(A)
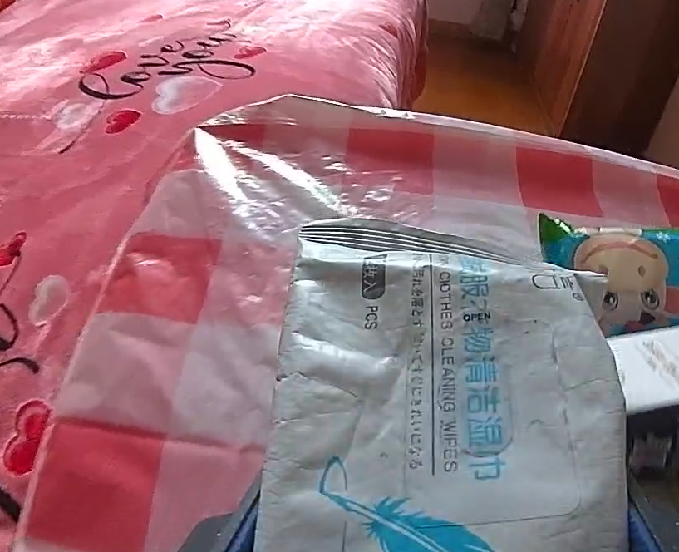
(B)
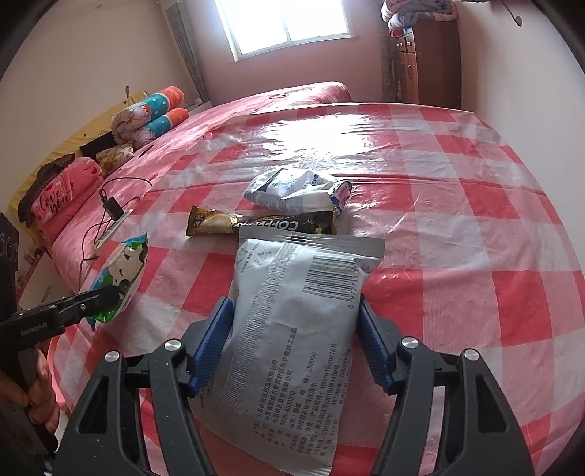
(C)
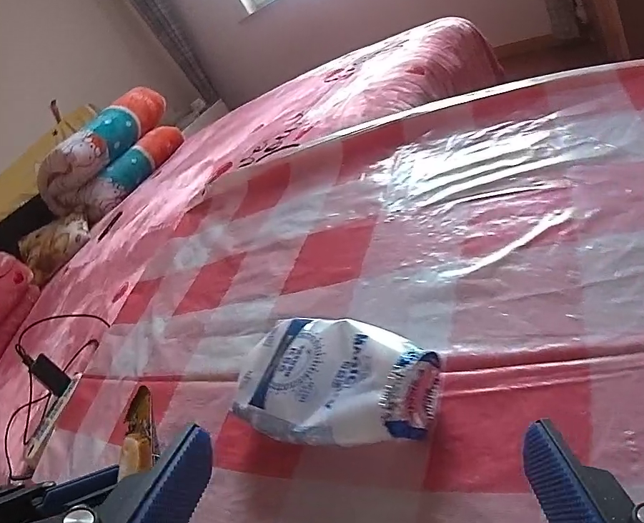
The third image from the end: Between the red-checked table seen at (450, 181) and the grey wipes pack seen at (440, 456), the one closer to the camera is the grey wipes pack.
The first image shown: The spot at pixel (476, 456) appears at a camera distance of 9.3 cm.
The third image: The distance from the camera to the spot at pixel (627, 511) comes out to 6.0 cm.
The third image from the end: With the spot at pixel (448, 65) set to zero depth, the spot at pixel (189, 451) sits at -178.0 cm.
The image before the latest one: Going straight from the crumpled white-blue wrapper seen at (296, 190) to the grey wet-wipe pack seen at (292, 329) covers 11.6 cm.
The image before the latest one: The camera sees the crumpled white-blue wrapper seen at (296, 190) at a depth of 18.1 cm.
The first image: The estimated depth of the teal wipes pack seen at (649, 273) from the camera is 19.7 cm.
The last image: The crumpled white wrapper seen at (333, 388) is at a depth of 15.8 cm.
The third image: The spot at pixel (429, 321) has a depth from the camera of 18.6 cm.
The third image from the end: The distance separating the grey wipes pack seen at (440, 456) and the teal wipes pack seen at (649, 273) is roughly 16.1 cm.
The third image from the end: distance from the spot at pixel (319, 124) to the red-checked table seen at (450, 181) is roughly 9.7 cm
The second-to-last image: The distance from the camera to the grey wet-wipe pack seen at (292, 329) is 10.0 cm.
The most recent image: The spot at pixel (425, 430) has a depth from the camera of 14.3 cm.
